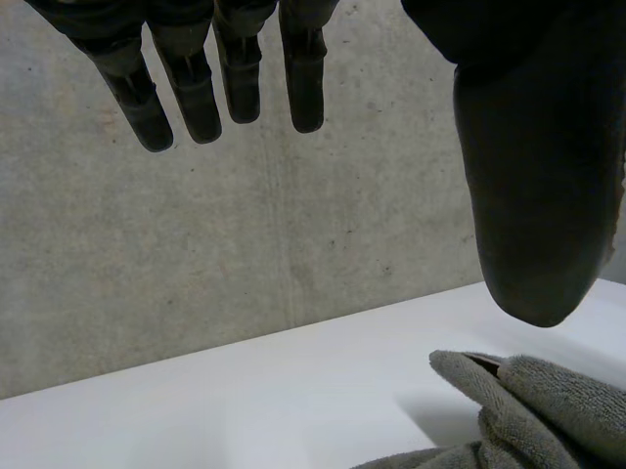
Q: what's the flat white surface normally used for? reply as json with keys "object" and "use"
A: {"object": "white table", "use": "putting things on and working at"}
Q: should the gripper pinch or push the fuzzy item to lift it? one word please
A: pinch
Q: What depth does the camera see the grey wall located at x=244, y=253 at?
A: The grey wall located at x=244, y=253 sits about 0.689 metres away.
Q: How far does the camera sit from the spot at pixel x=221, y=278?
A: I'd say 0.682 metres.
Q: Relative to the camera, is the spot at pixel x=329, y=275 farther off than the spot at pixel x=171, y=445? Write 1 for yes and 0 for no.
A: 1
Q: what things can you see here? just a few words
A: black robot fingers, grey fuzzy cloth, white table, concrete wall
